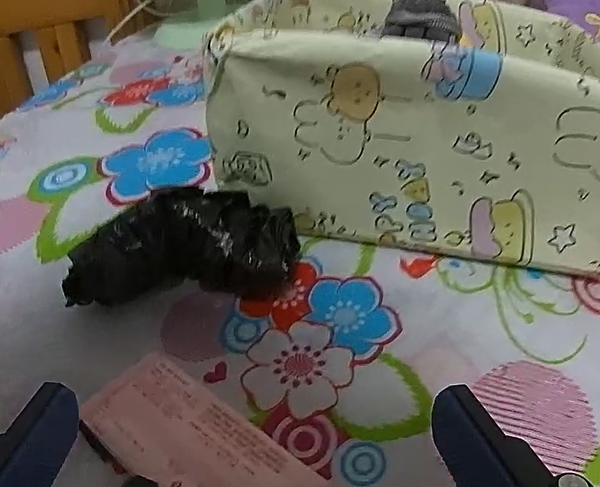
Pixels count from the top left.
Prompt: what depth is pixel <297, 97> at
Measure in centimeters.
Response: 16.6 cm

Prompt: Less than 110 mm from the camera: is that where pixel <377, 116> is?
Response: no

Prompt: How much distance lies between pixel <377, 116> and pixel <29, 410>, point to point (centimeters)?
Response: 14.9 cm

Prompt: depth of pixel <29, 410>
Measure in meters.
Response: 0.086 m

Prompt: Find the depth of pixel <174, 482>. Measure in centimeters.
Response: 11.9 cm

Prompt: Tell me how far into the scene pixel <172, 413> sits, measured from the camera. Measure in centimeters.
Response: 13.8 cm

